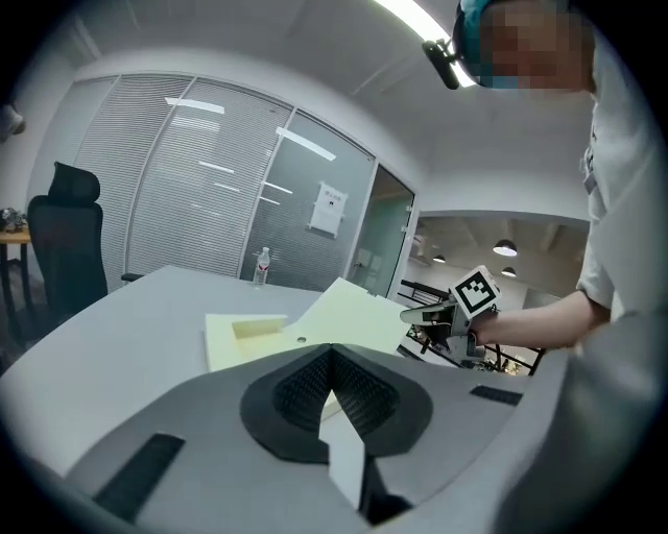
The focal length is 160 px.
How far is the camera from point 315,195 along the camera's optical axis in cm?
145.6

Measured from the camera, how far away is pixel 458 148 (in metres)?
1.765

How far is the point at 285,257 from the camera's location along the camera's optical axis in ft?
4.781

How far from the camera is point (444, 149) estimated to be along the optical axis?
1.989 metres

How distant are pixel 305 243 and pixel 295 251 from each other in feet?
0.407

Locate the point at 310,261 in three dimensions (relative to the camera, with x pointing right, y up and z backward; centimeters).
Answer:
(-22.3, 8.4, -158.8)

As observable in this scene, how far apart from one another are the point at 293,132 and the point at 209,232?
3.945 feet

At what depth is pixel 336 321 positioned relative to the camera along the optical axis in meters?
0.505

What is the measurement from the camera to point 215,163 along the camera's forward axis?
3.225ft

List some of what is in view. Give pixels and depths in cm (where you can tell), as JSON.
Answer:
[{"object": "water bottle", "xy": [261, 266]}, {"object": "folder", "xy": [302, 324], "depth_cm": 54.1}, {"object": "black office chair", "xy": [66, 240]}]

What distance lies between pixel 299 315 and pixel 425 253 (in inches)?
180.79

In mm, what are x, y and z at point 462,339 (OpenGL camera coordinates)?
(232, -125, -218)

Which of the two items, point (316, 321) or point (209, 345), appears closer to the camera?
point (209, 345)

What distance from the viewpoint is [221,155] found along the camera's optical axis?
0.988 meters

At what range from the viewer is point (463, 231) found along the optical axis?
10.633 feet

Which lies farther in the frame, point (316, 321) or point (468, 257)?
point (468, 257)

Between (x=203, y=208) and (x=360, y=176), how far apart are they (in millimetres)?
1614

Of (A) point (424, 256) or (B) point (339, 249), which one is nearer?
(B) point (339, 249)
